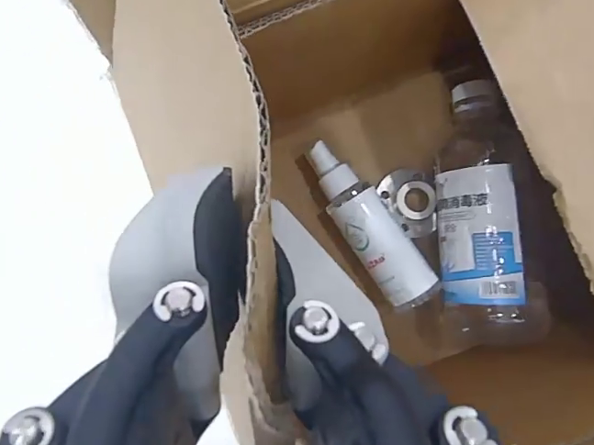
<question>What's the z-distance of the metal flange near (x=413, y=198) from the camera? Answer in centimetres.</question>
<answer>Roughly 34.3 cm.</answer>
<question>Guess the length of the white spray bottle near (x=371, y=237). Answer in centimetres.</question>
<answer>It's 13.7 cm long.</answer>
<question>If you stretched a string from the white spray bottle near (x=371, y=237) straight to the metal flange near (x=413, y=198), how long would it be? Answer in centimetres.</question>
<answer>I get 6.0 cm.</answer>
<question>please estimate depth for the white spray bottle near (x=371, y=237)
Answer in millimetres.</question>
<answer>The depth is 311 mm.</answer>
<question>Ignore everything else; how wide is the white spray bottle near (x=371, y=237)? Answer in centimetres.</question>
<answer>Somewhere near 3.7 cm.</answer>
